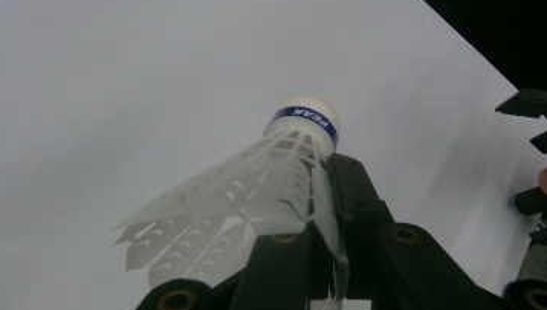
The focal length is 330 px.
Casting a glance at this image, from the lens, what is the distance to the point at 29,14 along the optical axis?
254mm

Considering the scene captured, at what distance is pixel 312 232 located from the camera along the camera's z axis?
0.08 m

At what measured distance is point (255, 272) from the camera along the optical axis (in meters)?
0.07

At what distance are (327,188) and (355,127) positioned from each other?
21.7 centimetres

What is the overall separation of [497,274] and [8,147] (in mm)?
399

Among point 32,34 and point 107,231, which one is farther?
point 32,34

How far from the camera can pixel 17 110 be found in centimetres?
22.8

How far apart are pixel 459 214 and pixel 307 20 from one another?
0.24m

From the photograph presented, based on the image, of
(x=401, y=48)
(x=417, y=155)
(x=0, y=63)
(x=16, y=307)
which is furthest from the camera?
(x=401, y=48)

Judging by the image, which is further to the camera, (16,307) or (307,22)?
(307,22)

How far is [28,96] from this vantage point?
0.765ft

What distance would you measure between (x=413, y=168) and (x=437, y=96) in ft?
0.32

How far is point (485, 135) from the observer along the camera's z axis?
349 mm

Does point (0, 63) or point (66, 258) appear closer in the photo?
point (66, 258)

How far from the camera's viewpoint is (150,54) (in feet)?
0.89

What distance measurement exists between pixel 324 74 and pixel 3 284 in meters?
0.28

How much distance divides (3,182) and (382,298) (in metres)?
0.23

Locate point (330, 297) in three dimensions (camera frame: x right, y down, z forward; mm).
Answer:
(14, 35, 81)

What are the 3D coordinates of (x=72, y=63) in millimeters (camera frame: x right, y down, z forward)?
(-145, -67, 250)

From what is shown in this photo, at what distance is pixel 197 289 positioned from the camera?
6.2 cm

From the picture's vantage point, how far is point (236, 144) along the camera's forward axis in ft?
0.86

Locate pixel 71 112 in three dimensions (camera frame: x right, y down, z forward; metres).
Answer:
(-0.139, -0.029, 0.237)

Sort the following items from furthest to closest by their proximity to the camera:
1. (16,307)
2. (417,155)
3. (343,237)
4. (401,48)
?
(401,48) → (417,155) → (16,307) → (343,237)
